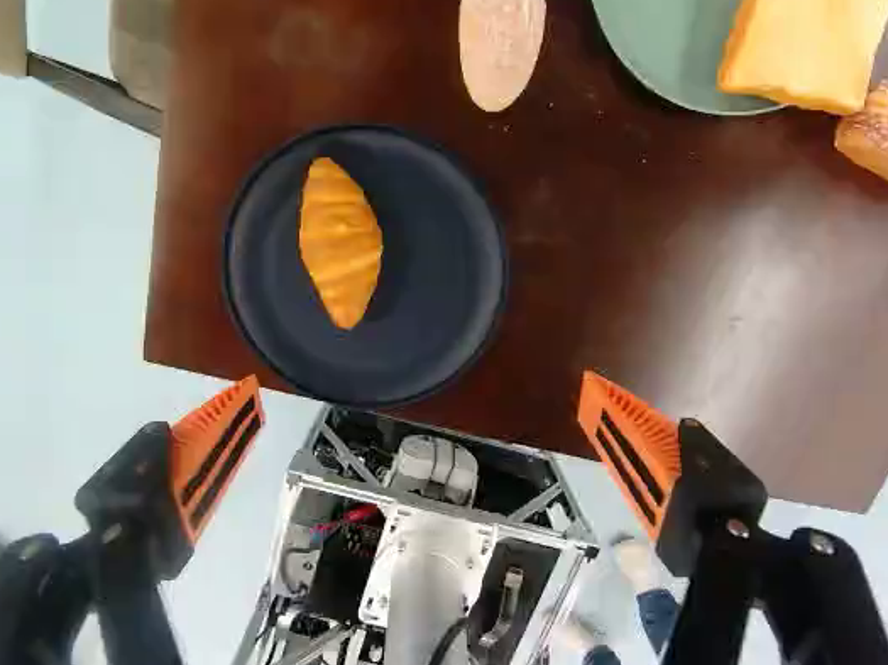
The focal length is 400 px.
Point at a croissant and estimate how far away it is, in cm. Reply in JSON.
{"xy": [339, 225], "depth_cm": 32.0}
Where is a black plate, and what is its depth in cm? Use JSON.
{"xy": [440, 295], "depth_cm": 37.8}
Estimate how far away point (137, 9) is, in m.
0.563
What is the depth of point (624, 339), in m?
0.389
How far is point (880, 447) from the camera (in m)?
0.411
